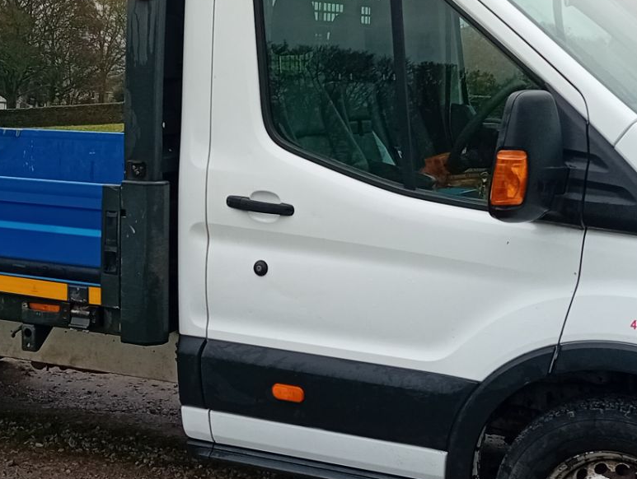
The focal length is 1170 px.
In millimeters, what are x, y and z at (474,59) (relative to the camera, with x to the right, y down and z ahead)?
(536, -624, 4053)

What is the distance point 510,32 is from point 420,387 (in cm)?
128

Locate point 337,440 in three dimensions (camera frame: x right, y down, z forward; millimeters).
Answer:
(68, 749, 4386)

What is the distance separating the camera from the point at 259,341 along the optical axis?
4.44 metres

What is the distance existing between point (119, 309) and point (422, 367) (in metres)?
1.21

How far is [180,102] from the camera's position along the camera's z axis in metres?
4.50

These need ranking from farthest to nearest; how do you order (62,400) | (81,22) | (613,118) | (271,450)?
(81,22), (62,400), (271,450), (613,118)

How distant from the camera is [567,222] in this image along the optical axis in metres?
3.88

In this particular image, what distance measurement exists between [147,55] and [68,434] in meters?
2.59

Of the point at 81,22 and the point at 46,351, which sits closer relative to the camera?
the point at 46,351

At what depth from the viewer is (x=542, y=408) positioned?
4.19 meters

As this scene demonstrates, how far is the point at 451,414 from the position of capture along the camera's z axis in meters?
4.17

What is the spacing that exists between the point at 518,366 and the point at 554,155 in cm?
75

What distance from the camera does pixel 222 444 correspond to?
4617 mm

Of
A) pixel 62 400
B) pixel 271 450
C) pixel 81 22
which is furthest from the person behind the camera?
pixel 81 22

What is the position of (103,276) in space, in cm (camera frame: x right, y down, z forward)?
(-85, 15, 455)

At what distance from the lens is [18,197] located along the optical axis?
15.4 feet

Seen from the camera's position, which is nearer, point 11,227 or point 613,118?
point 613,118

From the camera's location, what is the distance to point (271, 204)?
169 inches

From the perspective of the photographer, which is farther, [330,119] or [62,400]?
[62,400]

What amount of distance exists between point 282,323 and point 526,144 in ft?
3.93

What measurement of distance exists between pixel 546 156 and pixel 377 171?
0.67 m

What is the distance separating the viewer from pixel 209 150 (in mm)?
4412
